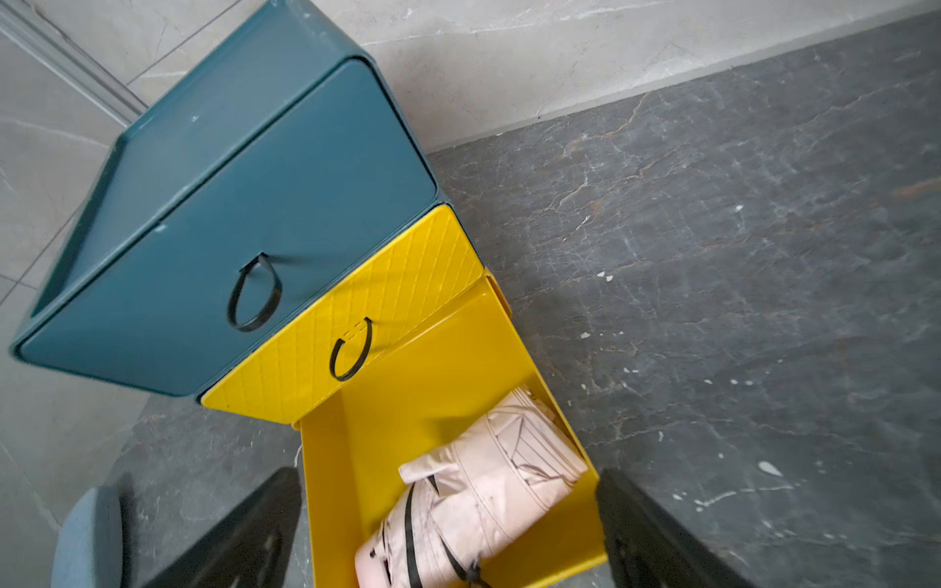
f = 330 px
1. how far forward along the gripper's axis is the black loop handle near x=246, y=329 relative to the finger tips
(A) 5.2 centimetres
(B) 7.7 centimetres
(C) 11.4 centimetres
A
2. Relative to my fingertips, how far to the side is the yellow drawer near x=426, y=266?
left by 1.8 centimetres
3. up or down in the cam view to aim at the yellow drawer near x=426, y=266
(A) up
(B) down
A
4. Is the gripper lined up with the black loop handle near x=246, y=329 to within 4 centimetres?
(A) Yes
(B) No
B
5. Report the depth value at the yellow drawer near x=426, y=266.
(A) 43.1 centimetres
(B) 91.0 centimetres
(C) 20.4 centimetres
C
